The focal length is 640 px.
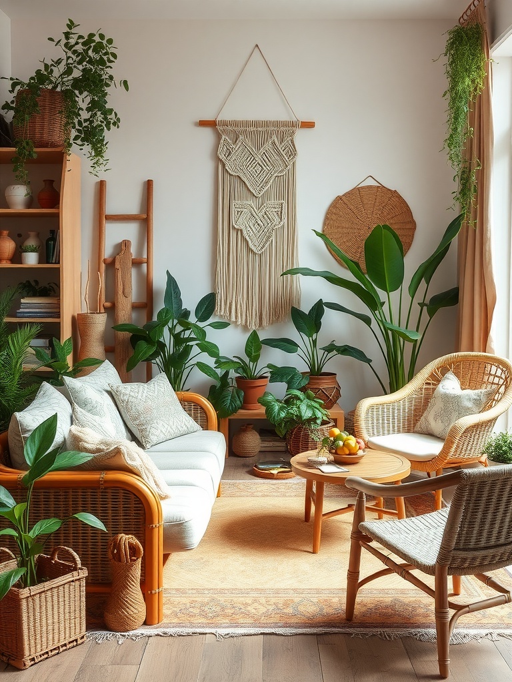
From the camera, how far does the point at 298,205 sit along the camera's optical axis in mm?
4750

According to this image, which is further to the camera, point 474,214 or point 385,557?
point 474,214

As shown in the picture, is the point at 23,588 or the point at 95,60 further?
the point at 95,60

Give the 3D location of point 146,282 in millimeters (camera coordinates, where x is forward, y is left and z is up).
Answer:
(4746, 808, 430)

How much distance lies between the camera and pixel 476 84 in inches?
159

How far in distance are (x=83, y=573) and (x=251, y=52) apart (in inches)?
150

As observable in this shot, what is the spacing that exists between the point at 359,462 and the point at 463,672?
1166 millimetres

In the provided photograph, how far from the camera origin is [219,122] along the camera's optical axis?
465 centimetres

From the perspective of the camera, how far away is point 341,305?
476 centimetres

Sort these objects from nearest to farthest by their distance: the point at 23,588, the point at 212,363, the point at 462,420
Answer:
the point at 23,588 < the point at 462,420 < the point at 212,363

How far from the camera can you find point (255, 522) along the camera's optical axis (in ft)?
11.0

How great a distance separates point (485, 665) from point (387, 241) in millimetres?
2561

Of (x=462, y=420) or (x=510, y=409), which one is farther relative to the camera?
(x=510, y=409)

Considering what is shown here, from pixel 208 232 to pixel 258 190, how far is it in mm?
475

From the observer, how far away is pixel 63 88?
4.36 metres

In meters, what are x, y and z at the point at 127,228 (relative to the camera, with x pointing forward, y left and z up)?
(4.76, 0.95, 0.83)

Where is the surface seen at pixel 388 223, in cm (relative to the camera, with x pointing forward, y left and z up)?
(474, -97, 87)

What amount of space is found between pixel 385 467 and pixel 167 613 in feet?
3.88

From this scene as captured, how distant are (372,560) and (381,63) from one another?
348 cm

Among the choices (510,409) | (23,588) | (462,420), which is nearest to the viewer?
(23,588)

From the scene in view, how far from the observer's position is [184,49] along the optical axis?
4.65 m

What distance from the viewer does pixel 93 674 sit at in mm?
2045

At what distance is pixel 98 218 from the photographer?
4750 mm
